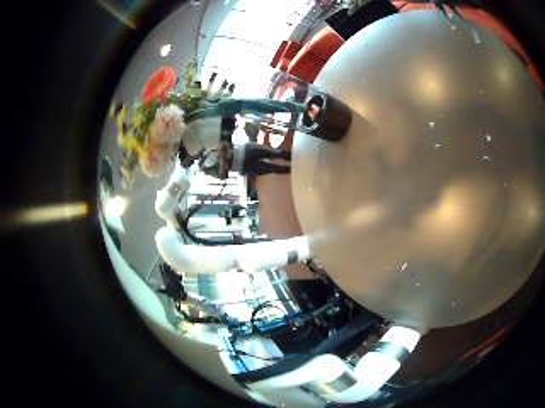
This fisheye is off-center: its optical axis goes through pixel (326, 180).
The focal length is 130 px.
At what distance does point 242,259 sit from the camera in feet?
1.006

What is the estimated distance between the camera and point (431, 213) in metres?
0.170

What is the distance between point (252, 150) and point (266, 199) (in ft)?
7.819

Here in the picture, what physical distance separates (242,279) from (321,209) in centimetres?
395.6

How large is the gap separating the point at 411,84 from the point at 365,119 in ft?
0.439

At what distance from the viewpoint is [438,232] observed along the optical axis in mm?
157

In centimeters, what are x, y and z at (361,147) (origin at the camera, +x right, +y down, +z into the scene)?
(8.1, -7.7, 28.9)

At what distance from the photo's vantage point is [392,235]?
219 mm

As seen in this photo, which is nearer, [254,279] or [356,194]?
[356,194]

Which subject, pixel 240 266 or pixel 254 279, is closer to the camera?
pixel 240 266

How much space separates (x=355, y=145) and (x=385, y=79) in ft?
0.603

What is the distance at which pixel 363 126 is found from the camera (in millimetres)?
286

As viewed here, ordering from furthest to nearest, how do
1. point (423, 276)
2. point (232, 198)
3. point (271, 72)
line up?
1. point (232, 198)
2. point (271, 72)
3. point (423, 276)

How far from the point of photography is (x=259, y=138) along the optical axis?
2.527 metres

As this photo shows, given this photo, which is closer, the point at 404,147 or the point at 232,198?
the point at 404,147

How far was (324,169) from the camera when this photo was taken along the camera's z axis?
38.7 centimetres

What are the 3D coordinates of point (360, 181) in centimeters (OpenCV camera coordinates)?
(7.5, 0.3, 28.7)

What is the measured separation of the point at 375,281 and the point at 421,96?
403 mm

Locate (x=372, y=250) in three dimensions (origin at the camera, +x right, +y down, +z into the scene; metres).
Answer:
(0.098, 0.156, 0.249)

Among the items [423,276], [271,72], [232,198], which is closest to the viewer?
[423,276]

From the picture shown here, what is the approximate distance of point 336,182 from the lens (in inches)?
13.60

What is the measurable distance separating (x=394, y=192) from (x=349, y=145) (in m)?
0.161

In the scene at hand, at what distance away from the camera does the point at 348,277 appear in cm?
29.0
